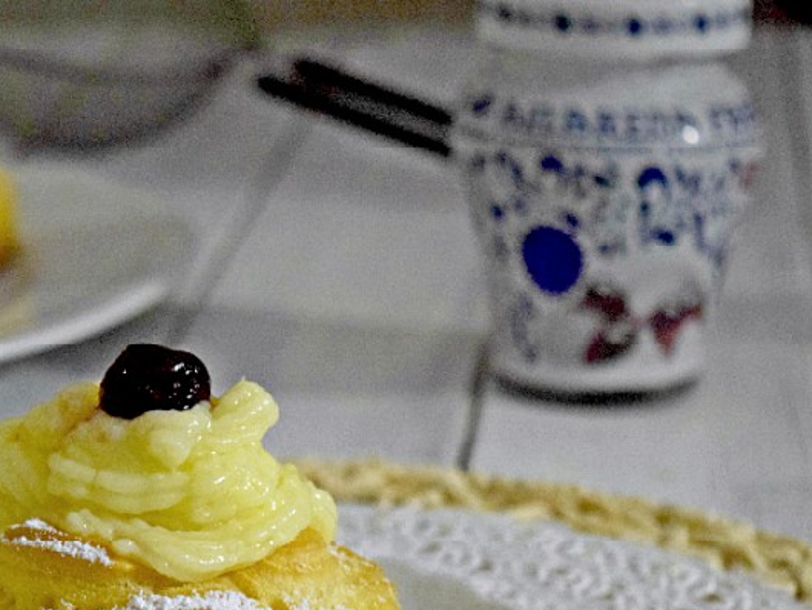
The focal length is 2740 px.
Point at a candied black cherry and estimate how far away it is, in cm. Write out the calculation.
Pixel: (152, 381)
Endpoints: (99, 389), (207, 374)
Apparent size = √((207 − 99)² + (389 − 374)²) = 109 px
True size ≈ 1.8 cm
Depth = focal length × true size ÷ apparent size = 2740 × 1.8 ÷ 109 = 45.2 cm
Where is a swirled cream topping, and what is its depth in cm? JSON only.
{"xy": [149, 481], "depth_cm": 44.3}
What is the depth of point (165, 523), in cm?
44.7
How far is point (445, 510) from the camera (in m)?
0.580
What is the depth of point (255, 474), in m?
0.449
